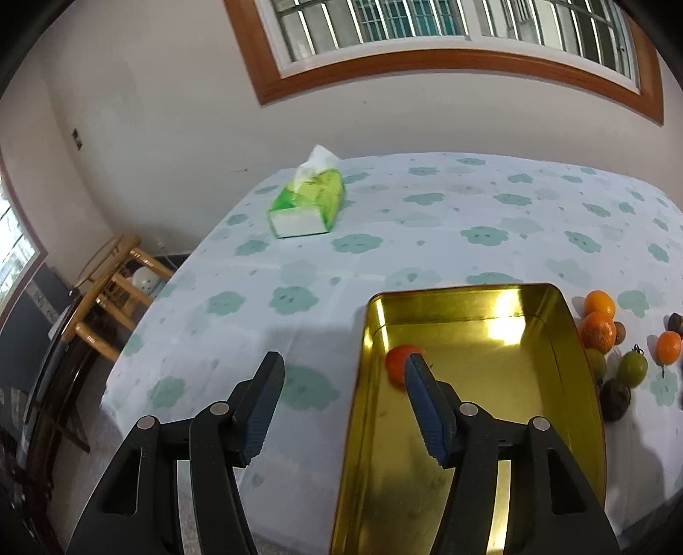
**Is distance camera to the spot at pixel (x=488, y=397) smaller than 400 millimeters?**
Yep

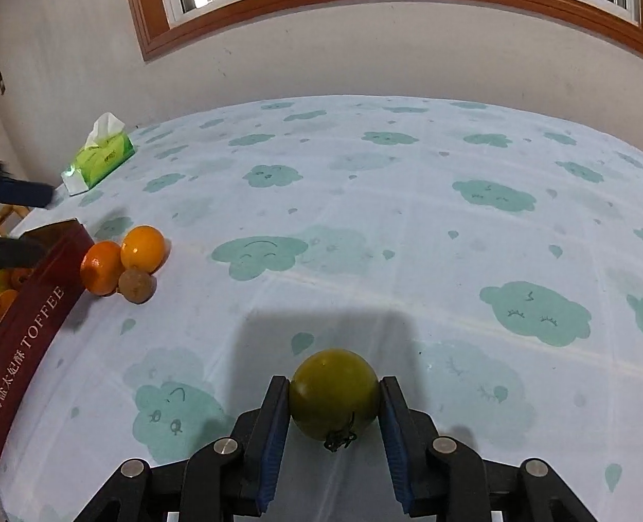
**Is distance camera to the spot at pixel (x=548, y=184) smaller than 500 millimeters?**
Yep

